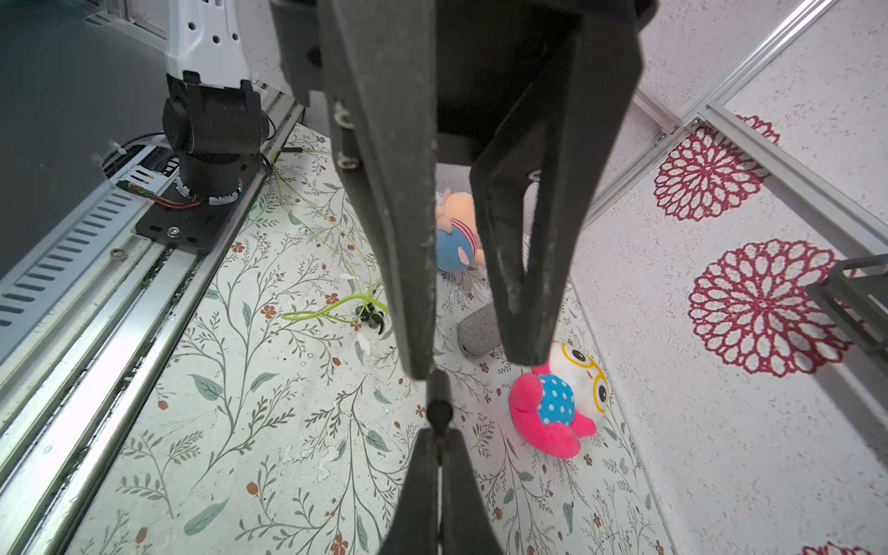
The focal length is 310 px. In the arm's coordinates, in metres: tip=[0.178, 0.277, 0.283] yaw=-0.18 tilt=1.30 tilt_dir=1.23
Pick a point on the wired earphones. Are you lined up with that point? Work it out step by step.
Wired earphones: pixel (370, 314)
Where the gripper would land if lowered straight down: (279, 549)
Gap right in the picture ≈ 0.032 m
Gap up in the picture ≈ 0.236 m
Picture right, in the arm's axes = (cos(yaw), sin(yaw)) = (cos(-0.18), sin(-0.18)) = (0.984, -0.179)
Picture up, in the arm's axes = (-sin(yaw), cos(yaw)) = (0.179, 0.984)
Move = gap right × picture right + gap up × picture up = 0.032 × (0.984, -0.179) + 0.236 × (0.179, 0.984) = (0.074, 0.226) m
Target = tip + move = (0.178, 0.277) + (0.074, 0.226) = (0.252, 0.503) m
Distance to move = √(0.074² + 0.226²) = 0.238 m
Lined up (within 0.02 m)? 0.238 ≥ 0.02, so no
